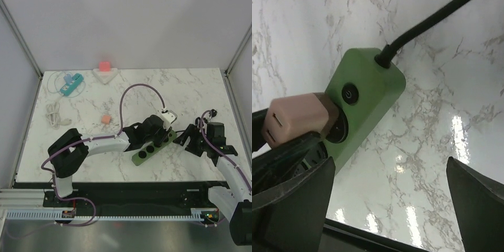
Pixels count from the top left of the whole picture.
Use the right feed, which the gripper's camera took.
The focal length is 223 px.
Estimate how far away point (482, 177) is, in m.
0.107
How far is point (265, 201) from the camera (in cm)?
7.9
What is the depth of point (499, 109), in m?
0.170
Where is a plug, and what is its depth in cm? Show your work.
Position in the image: (298, 117)
Endpoints: (263, 125), (337, 109)
Size in the image = sqrt((337 - 263)**2 + (125 - 109)**2) = 76 px
True size ~ 5.4 cm
Depth = focal length * true size / size in the image = 223 * 5.4 / 76 = 15.8 cm
